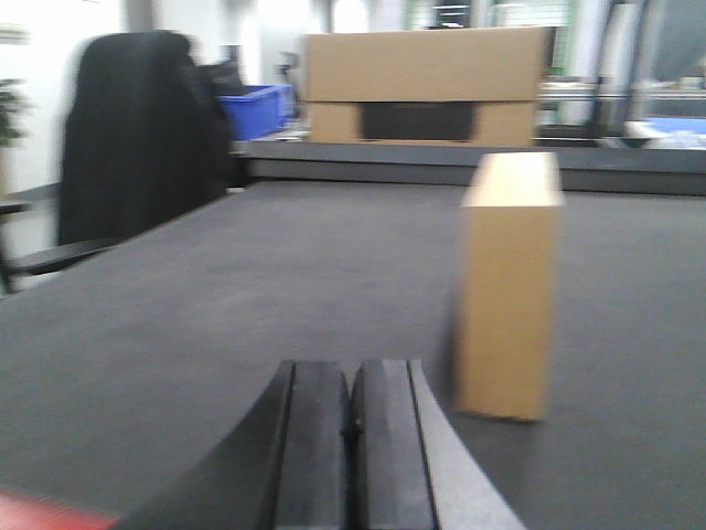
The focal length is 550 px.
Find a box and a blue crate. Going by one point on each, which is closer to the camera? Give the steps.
Box: at (461, 87), depth ~ 106.8 cm
Blue crate: at (258, 113), depth ~ 189.2 cm
Depths: 106.8 < 189.2
Answer: box
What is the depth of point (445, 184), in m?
1.09
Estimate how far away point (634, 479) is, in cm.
32.4
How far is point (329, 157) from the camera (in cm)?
115.7
